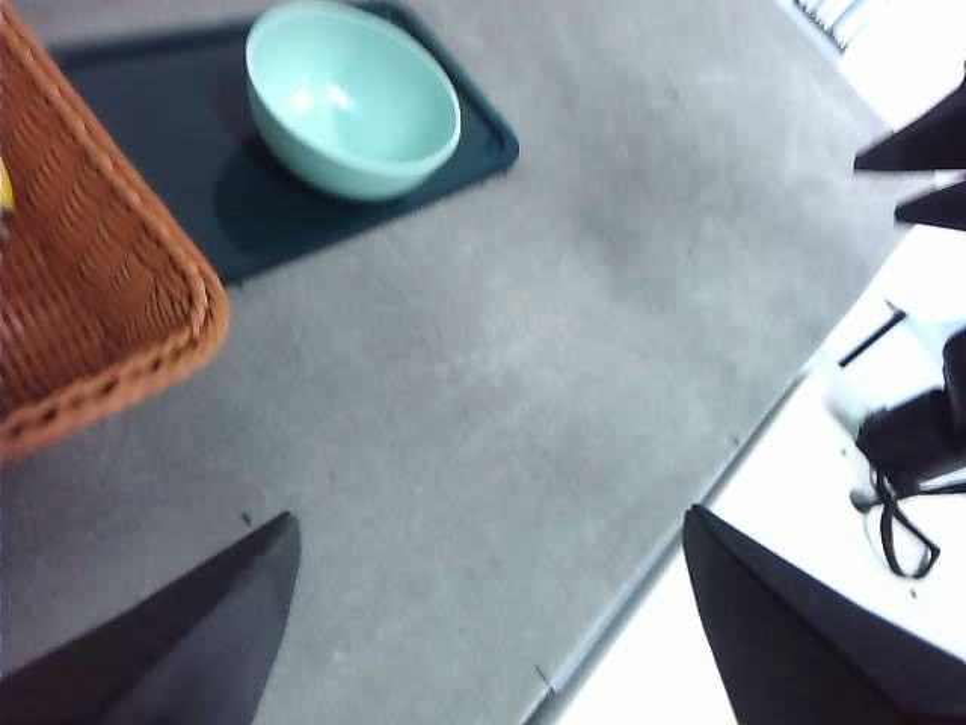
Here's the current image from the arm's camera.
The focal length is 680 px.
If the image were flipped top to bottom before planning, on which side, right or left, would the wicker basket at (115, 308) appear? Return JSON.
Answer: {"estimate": "left"}
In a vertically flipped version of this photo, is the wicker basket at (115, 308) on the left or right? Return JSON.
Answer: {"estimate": "left"}
